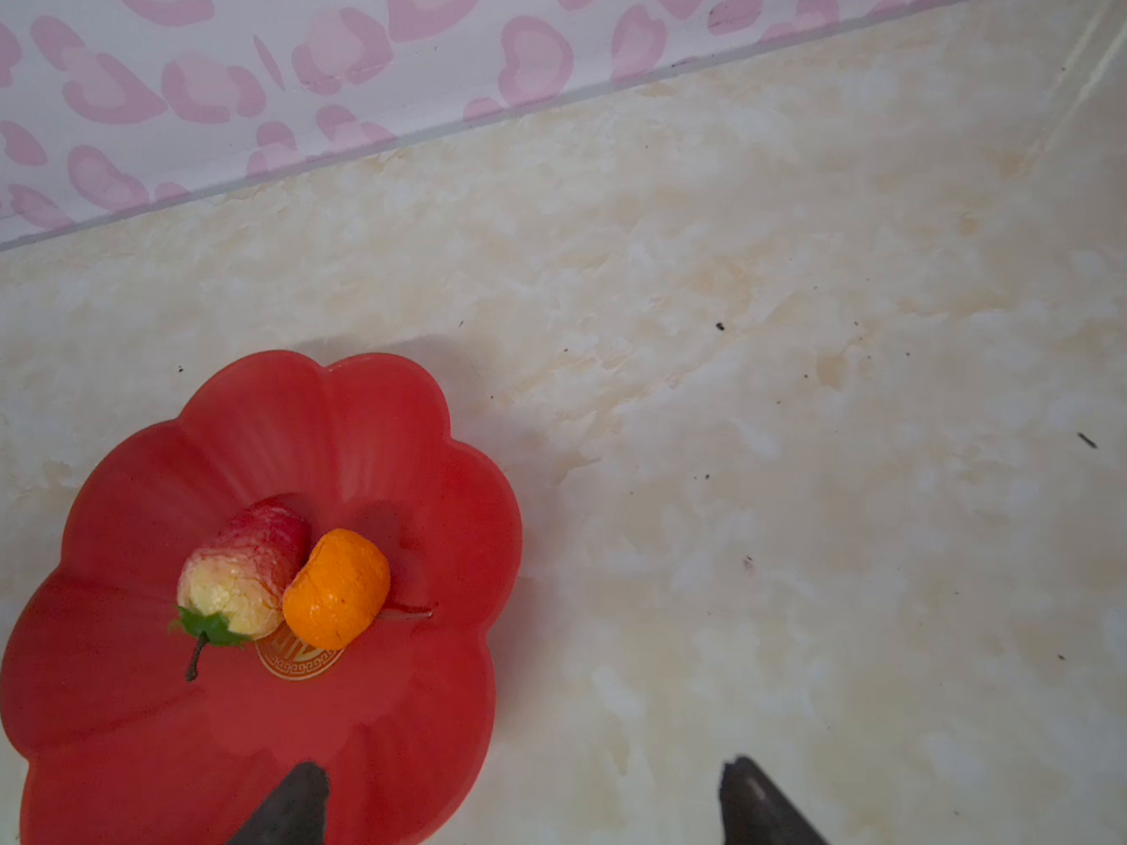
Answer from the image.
**Question:** Imagine wiping the image blank with a sideways stroke beginning at the left border. Does the fruit bowl at pixel (x=157, y=757) vanish ahead of the centre point?
**Answer:** Yes

**Question:** Suppose two grippers wait at opposite side edges of the image. Which one, left or right, has the longer reach to the small orange at pixel (x=338, y=587)?
**Answer:** Right

